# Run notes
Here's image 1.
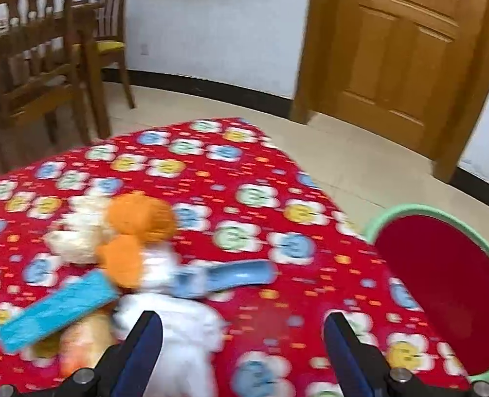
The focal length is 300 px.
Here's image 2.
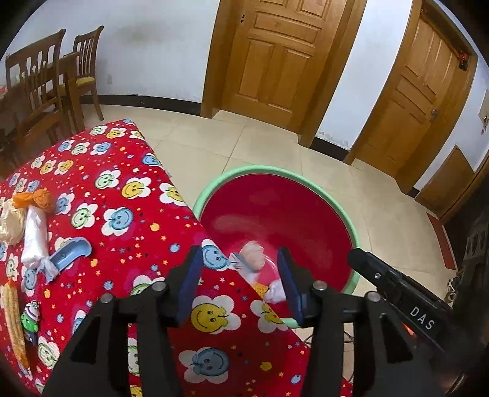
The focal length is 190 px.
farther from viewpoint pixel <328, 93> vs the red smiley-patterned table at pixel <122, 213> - pixel <328, 93>
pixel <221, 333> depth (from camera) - 12.0 centimeters
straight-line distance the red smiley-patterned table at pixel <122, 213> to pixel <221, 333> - 15.0 centimeters
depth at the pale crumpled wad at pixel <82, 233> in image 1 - 19.6 centimeters
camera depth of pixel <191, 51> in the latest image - 107.5 centimeters
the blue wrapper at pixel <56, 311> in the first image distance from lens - 14.4 centimeters
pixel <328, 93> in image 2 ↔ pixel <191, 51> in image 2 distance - 110.0 centimeters
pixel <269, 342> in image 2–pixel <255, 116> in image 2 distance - 175.3 centimeters
